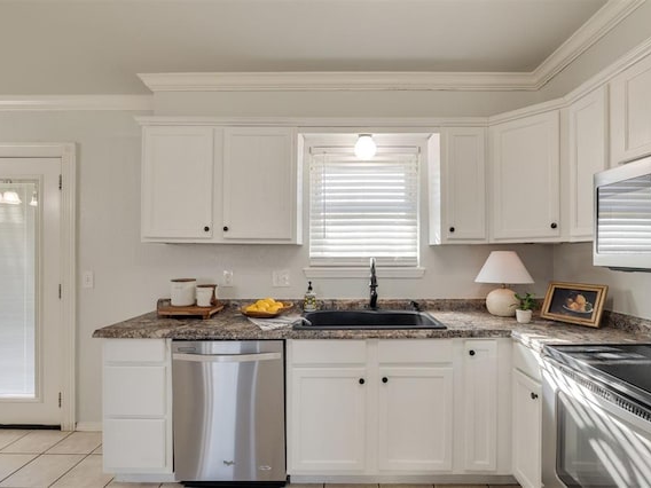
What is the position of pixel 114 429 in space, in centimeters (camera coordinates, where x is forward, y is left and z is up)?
(192, 111, -98)

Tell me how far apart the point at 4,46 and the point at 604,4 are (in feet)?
10.9

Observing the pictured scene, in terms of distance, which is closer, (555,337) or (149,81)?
(555,337)

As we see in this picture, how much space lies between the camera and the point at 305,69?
2.43 metres

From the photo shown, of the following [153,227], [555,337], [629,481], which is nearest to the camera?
[629,481]

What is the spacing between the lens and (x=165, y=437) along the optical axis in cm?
192

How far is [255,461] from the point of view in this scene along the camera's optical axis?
1909 mm

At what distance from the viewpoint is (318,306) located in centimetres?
250

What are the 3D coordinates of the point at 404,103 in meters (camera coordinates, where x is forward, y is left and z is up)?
(2.53, -0.54, 0.97)

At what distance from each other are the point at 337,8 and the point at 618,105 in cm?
138

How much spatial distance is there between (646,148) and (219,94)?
2.38 metres

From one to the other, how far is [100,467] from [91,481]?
14 centimetres

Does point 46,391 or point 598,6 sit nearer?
point 598,6

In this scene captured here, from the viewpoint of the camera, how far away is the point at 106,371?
1906 mm

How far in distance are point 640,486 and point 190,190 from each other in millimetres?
2403

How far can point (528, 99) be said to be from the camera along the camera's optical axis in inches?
100.0

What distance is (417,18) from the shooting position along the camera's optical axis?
6.31ft

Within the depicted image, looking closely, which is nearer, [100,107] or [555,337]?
[555,337]

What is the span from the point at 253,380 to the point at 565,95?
2341 millimetres

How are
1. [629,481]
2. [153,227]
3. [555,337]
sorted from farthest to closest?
[153,227]
[555,337]
[629,481]

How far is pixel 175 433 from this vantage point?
192 centimetres

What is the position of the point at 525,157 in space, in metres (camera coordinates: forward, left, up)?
(2.15, -1.17, 0.51)

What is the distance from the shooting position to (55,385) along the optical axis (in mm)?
2681
